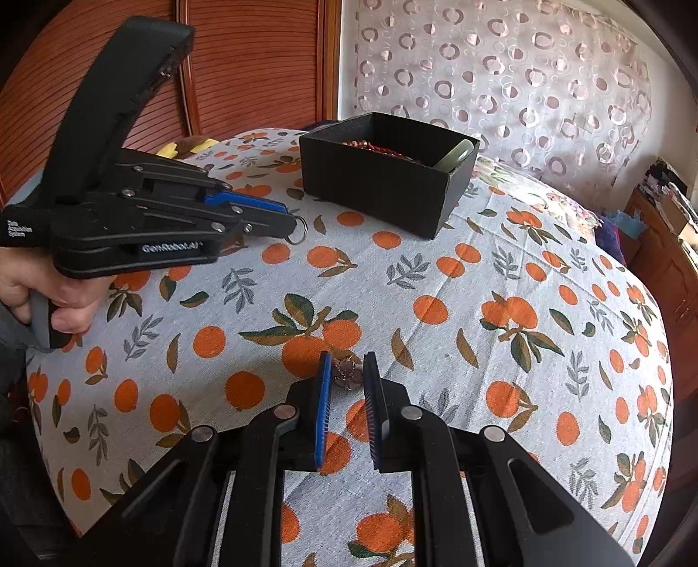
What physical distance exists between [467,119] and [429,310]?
6.685 feet

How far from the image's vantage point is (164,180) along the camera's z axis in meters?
0.125

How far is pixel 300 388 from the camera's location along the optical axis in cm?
9.3

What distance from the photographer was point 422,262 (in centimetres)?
17.9

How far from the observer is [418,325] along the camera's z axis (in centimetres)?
14.7

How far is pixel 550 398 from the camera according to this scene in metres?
0.113

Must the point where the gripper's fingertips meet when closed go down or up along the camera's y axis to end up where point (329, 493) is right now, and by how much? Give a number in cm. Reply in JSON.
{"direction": "down", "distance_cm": 4.8}

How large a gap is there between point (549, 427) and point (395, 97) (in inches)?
89.12

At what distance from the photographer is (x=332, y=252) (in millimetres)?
183

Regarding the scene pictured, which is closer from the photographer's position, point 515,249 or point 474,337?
point 474,337

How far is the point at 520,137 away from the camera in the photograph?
4.465 ft

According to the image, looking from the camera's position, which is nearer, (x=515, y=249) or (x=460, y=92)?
(x=515, y=249)

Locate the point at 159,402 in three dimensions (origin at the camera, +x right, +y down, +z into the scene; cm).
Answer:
(-10.1, 5.8, 11.0)

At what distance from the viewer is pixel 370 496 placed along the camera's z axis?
0.295 ft

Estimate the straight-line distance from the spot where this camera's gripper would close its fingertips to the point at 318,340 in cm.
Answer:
2.3

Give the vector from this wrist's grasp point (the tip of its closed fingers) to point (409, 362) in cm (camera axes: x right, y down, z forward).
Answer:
(3.1, -0.2, 0.3)

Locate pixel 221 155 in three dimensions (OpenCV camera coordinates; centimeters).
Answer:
(-18.0, -19.7, 31.7)

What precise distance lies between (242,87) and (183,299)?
1.006 meters

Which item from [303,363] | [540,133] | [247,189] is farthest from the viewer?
[540,133]

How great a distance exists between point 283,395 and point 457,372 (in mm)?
89

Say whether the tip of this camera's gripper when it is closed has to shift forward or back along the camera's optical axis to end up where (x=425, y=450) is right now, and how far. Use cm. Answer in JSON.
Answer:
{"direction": "back", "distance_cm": 6.9}

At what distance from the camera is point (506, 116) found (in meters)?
1.323

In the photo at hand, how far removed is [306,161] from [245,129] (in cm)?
92.4

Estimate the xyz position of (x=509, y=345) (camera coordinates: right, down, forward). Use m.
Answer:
(0.096, 0.030, 0.137)

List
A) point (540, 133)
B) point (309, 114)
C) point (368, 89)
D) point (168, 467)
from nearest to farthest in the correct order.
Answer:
point (168, 467) < point (309, 114) < point (540, 133) < point (368, 89)

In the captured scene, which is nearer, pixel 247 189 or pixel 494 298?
pixel 494 298

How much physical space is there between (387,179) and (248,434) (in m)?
0.173
